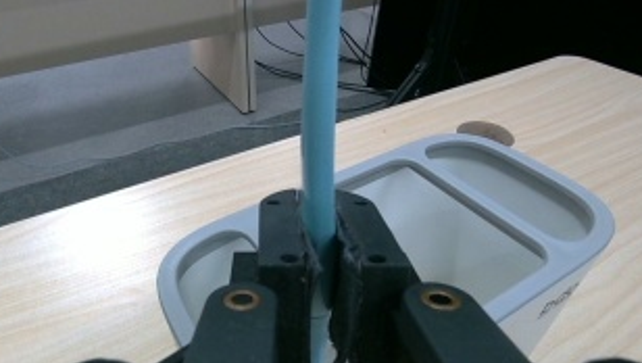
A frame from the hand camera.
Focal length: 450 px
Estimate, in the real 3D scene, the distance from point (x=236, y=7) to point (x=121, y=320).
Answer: 4.8 feet
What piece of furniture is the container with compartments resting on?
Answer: The container is resting on a light wooden table.
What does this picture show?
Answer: A black gripper holds a light blue stick above a white and grey compartmented container on a light wooden table, with a grey floor and cables in the background.
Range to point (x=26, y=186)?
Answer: 4.5 feet
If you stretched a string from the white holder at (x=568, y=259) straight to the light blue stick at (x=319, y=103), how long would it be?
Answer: 0.3 feet
